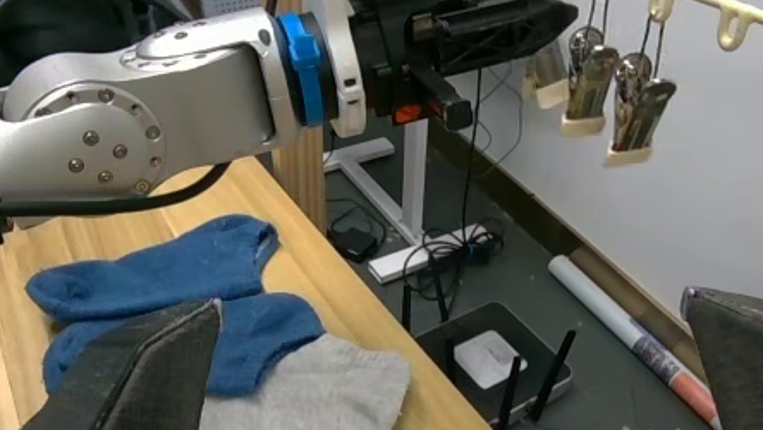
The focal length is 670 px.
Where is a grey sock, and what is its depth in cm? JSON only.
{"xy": [330, 399], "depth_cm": 41.0}
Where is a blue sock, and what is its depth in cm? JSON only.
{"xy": [215, 262], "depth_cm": 51.7}
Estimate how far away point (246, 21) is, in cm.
28.9
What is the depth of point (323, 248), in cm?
54.5
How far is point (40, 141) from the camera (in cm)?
25.2
